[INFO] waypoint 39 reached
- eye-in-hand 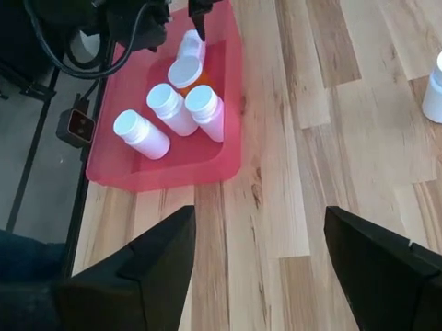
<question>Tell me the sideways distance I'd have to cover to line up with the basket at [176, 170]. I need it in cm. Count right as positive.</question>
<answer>-7.8</answer>
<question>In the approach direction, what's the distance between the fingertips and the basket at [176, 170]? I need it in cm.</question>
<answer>21.0</answer>
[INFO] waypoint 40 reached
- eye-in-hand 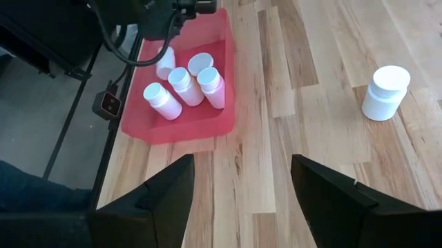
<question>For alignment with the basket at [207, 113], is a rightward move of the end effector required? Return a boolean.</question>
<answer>false</answer>
